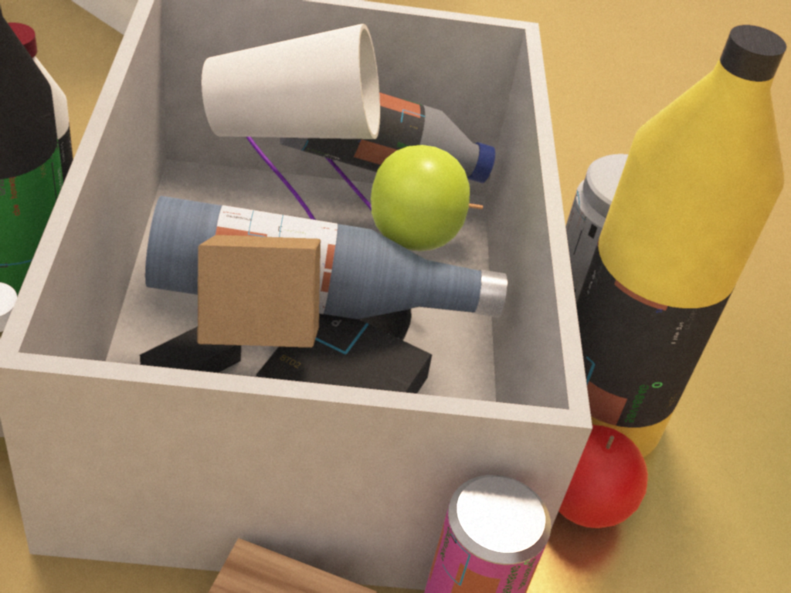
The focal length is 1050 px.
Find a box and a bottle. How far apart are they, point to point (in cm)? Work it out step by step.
Box: pixel (259, 290), depth ≈ 60.3 cm
Bottle: pixel (680, 237), depth ≈ 59.5 cm
Difference in the image plane ≈ 24.0 cm
Depth difference = 60.3 - 59.5 = 0.8 cm
Straight-line distance = √(difference in the image plane² + depth difference²) = √(24.0² + 0.8²) = 24.0 cm
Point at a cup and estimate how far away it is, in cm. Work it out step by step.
Location: (297, 88)
Edge pixels: (202, 96), (378, 80)
Apparent size = √((378 - 202)² + (96 - 80)²) = 177 px
Real size ≈ 12.8 cm
Distance = focal length · real size / apparent size = 1050 · 12.8 / 177 = 75.9 cm
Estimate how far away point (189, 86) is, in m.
0.857
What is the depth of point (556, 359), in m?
0.583
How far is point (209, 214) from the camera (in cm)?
66.7
